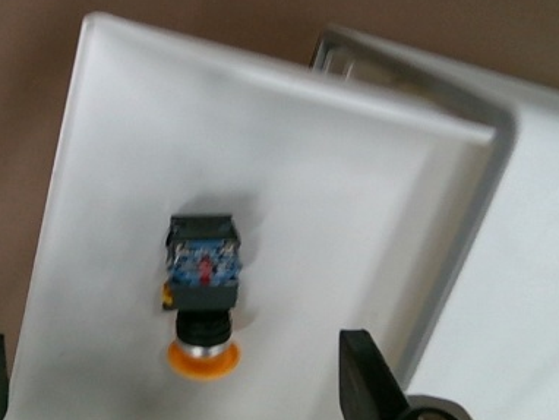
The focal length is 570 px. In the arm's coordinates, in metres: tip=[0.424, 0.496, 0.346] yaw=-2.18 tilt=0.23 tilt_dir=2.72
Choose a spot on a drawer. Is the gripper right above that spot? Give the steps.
Drawer: pixel (324, 163)
Going straight down, the gripper lands at: (174, 167)
Offset right in the image ≈ 0.077 m
Offset up in the image ≈ -0.001 m
Image right, in the arm's axes = (cos(yaw), sin(yaw)) = (cos(-2.18), sin(-2.18)) = (-0.572, -0.820)
Image up, in the arm's axes = (-sin(yaw), cos(yaw)) = (0.820, -0.572)
Move = offset right × image right + offset up × image up = 0.077 × (-0.572, -0.820) + (-0.001) × (0.820, -0.572) = (-0.045, -0.063) m
Target = tip + move = (0.424, 0.496) + (-0.045, -0.063) = (0.379, 0.433) m
Distance to move = √((-0.045)² + (-0.063)²) = 0.077 m
Lined up (within 0.02 m)? 0.077 ≥ 0.02, so no
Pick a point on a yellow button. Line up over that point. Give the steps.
Yellow button: pixel (202, 294)
Going straight down, the gripper lands at: (174, 167)
Offset right in the image ≈ 0.013 m
Offset up in the image ≈ -0.060 m
Image right, in the arm's axes = (cos(yaw), sin(yaw)) = (cos(-2.18), sin(-2.18)) = (-0.572, -0.820)
Image up, in the arm's axes = (-sin(yaw), cos(yaw)) = (0.820, -0.572)
Move = offset right × image right + offset up × image up = 0.013 × (-0.572, -0.820) + (-0.060) × (0.820, -0.572) = (-0.057, 0.024) m
Target = tip + move = (0.424, 0.496) + (-0.057, 0.024) = (0.367, 0.520) m
Distance to move = √((-0.057)² + 0.024²) = 0.062 m
Already lined up (within 0.02 m)? 0.062 ≥ 0.02, so no
